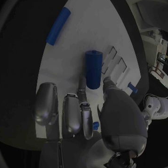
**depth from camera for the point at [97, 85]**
Roughly 128 millimetres

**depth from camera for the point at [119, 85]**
Roughly 195 millimetres

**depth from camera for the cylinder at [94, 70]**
Roughly 112 millimetres

